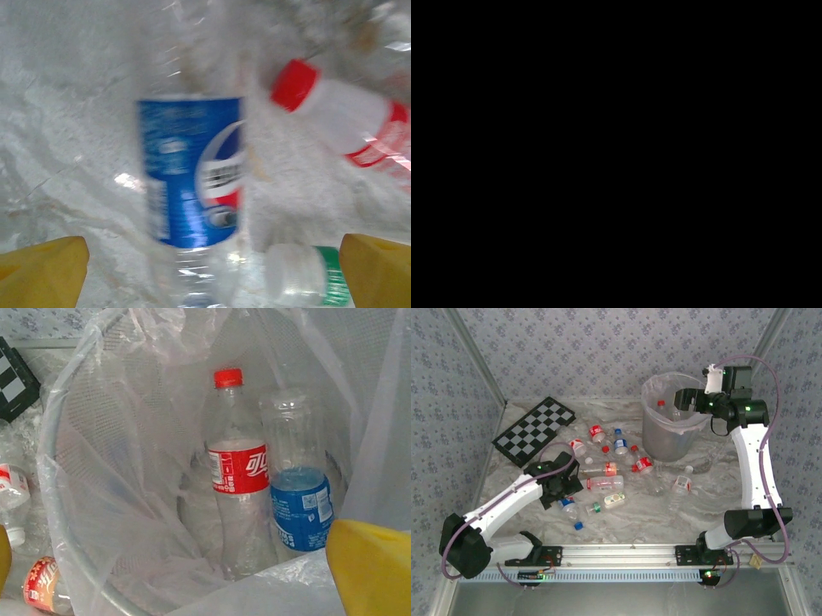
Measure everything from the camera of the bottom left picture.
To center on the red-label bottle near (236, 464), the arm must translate right.
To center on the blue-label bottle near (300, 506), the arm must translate right.
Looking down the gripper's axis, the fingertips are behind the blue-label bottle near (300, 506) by 190 mm.
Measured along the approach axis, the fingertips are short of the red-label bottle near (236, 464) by 219 mm.
